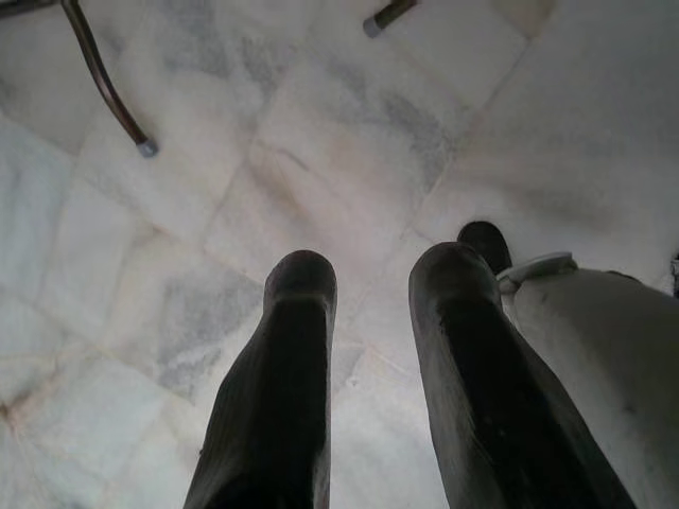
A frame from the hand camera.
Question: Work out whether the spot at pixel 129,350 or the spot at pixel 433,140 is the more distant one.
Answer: The spot at pixel 129,350.

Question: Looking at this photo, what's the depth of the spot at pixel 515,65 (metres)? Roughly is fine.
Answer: 0.56 metres.

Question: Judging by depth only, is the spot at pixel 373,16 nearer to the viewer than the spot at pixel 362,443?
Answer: Yes.

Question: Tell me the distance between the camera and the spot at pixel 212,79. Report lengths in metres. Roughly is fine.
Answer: 0.63 metres.

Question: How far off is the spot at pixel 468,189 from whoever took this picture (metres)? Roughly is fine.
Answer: 0.58 metres.

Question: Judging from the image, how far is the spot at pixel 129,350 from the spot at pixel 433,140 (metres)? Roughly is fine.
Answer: 0.58 metres.

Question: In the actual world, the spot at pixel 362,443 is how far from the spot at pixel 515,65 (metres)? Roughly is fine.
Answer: 0.57 metres.

